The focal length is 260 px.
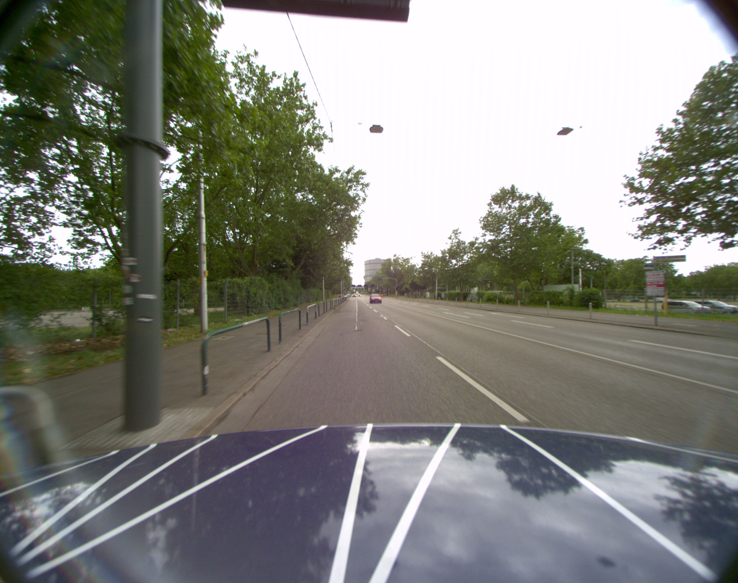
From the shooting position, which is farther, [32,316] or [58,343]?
[58,343]

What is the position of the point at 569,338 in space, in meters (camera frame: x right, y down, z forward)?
(6.95, 1.54, 9.04)

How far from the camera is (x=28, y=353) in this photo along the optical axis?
694cm

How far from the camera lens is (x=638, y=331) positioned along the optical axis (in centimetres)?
1113

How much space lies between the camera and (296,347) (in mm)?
8084

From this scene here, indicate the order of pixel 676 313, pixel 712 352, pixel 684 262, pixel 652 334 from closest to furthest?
pixel 712 352, pixel 652 334, pixel 684 262, pixel 676 313

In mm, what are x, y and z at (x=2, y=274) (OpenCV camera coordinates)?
(-9392, -506, 6616)

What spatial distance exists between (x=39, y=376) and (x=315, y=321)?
10.6m

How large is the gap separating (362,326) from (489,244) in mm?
19835

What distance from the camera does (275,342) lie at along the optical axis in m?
8.69

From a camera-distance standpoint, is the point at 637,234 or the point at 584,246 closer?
the point at 637,234

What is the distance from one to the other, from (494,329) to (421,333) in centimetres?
356

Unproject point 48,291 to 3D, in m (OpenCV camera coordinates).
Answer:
(-9.20, -0.07, 7.40)

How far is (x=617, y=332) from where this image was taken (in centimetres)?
1054

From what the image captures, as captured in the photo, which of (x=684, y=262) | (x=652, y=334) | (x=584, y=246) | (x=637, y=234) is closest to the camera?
(x=652, y=334)

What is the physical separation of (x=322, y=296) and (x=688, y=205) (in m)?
45.0

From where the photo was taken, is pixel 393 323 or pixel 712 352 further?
pixel 393 323

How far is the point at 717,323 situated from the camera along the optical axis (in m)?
11.9

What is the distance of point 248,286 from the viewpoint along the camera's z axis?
15.6 m

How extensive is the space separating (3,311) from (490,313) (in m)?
23.1

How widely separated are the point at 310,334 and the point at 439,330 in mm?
5366

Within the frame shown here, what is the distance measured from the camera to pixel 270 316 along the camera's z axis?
54.2 feet

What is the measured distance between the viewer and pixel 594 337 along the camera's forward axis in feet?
30.9
